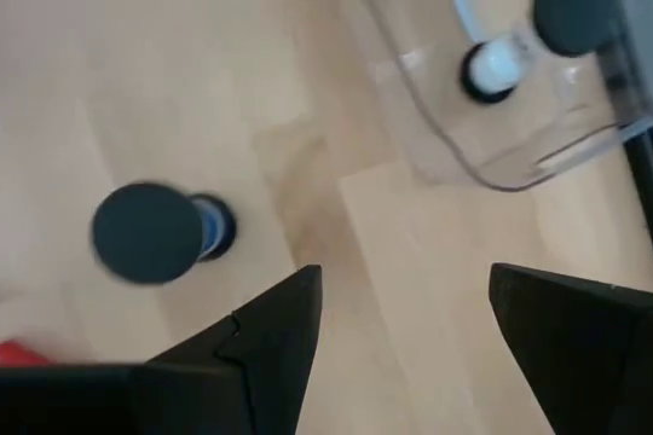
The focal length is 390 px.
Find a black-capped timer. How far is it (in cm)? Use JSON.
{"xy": [152, 232], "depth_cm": 17.1}
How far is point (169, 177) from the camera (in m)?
0.26
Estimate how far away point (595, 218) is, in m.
0.33
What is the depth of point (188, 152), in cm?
26.6
